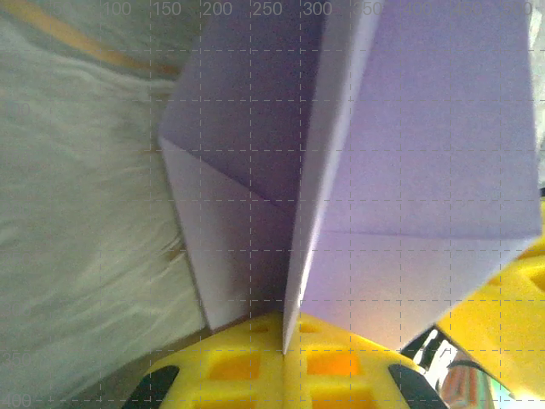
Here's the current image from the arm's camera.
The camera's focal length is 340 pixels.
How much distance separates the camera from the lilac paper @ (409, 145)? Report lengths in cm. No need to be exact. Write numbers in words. Six centimetres
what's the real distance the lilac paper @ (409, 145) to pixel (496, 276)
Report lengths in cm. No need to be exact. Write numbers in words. Six centimetres
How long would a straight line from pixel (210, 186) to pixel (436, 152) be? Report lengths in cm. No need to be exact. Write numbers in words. Four centimetres
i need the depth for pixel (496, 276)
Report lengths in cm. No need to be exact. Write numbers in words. Nine centimetres
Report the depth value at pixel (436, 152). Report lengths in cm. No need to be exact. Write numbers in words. Six centimetres
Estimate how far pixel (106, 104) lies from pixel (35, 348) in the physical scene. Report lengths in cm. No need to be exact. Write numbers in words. Four centimetres
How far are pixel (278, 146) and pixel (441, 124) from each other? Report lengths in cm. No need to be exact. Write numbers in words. Three centimetres
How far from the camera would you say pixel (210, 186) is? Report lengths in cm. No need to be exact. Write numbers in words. Six centimetres
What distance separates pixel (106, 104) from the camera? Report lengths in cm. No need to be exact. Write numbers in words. Five centimetres
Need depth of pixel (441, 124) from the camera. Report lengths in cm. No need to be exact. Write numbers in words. Six centimetres
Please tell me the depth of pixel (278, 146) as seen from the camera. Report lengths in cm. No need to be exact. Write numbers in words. Six centimetres
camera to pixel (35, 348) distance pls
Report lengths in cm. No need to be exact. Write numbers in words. Five centimetres
